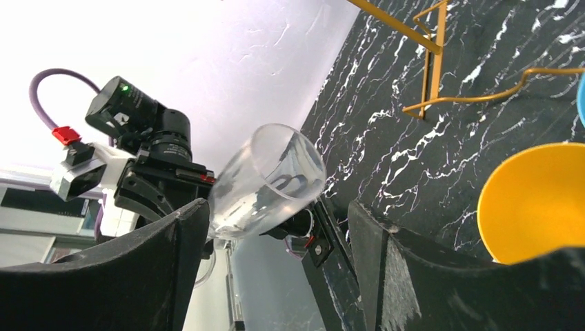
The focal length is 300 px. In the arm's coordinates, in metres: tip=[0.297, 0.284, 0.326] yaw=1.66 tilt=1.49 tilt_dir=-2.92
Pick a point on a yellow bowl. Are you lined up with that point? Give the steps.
Yellow bowl: pixel (530, 207)
Spot straight below the gripper: (566, 266)
Gap right in the picture ~ 0.038 m, ignoring height (the point only appears left of the landing spot because of the viewpoint)
Gap up in the picture ~ 0.021 m
Picture right, in the arm's axes = (cos(yaw), sin(yaw)) = (cos(1.66), sin(1.66)) = (-0.089, 0.996)
Picture up, in the arm's axes = (-sin(yaw), cos(yaw)) = (-0.996, -0.089)
Move = gap right * picture right + gap up * picture up = 0.038 * (-0.089, 0.996) + 0.021 * (-0.996, -0.089) = (-0.024, 0.036) m
Target = tip + move = (0.297, 0.284) + (-0.024, 0.036) = (0.273, 0.320) m
Length of the move = sqrt((-0.024)**2 + 0.036**2) = 0.043 m
Lined up (within 0.02 m)? 0.043 >= 0.02, so no
